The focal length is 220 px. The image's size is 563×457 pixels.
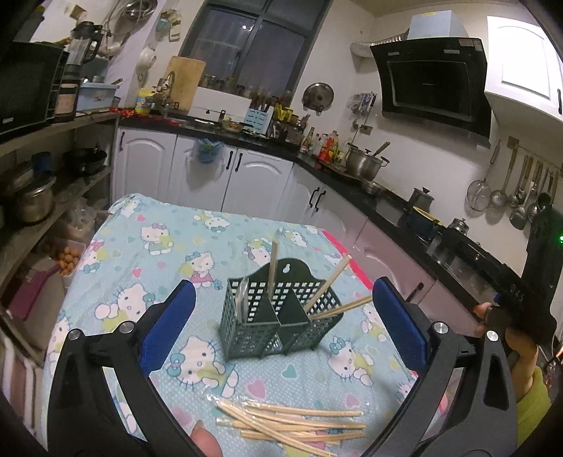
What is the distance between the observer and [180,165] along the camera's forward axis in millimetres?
1266

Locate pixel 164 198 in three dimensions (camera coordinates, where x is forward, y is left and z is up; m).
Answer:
(1.341, 0.810, 0.175)

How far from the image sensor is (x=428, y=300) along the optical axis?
529 millimetres

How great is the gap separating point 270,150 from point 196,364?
1359 millimetres

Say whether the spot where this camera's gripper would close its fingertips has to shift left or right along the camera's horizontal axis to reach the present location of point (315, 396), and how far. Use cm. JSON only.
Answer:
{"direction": "right", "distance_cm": 5.6}

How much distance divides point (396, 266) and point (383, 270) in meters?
0.06

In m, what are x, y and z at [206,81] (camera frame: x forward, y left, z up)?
(1.502, 0.644, 1.232)

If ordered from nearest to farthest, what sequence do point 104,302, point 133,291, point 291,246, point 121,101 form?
point 104,302 < point 133,291 < point 291,246 < point 121,101

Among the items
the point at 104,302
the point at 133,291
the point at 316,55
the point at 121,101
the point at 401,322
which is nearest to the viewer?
the point at 401,322

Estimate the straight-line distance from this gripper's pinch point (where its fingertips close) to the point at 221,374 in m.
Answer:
0.25

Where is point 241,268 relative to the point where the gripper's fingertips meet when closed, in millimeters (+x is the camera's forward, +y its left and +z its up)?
(376, 96, -73)

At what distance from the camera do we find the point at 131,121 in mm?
1001

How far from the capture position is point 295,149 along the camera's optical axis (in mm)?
1834

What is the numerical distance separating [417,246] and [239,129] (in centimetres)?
150.2

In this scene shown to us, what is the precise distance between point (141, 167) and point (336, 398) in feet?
4.94

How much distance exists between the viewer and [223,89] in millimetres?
1591

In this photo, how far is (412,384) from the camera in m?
0.30

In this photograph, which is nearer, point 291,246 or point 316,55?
point 291,246

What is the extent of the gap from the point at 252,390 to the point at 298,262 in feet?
0.71

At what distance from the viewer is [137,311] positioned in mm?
292

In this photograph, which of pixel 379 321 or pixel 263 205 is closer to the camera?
pixel 379 321

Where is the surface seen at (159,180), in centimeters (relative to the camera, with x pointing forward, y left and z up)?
(126.4, 80.7, 29.0)

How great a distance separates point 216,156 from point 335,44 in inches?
66.09

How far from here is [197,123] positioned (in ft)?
4.67

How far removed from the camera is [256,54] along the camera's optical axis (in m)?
1.56

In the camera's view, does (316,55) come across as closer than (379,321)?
No

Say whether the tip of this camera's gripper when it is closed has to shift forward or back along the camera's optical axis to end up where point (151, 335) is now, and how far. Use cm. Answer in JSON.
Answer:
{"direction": "back", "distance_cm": 6.7}
